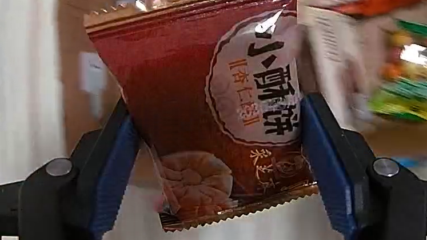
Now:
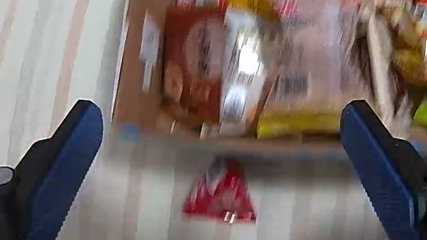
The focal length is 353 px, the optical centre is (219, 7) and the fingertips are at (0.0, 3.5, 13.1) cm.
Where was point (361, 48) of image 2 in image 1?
[307, 46]
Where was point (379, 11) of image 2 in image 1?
[324, 7]
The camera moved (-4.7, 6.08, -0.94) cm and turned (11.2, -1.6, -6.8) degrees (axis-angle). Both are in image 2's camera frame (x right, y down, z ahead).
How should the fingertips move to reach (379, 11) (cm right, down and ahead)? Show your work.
Same point in image 1: (324, 7)
Lens distortion: large, but it mostly cancels out here
With the camera's turn undone = (324, 7) rotated by (-11.2, 1.6, 6.8) degrees = (332, 91)
Parallax in y = 91 - 11 = 80 px
Pixels from centre = 91 - 7 = 84 px
Depth = (focal length × move down - pixels from centre × move ahead) / parallax = (353 × 6.08 - 84 × (-0.94)) / 80 = (2146.24 - (-78.96)) / 80 = 2225.2 / 80 = 27.8 cm
Right of the camera ≈ 13.7 cm
Down from the camera ≈ 0.3 cm
Offset = (right, down, depth) - fingertips = (13.7, 0.3, 27.8) - (0.0, 3.5, 13.1) = (13.7, -3.2, 14.7) cm
Between the fingers? no
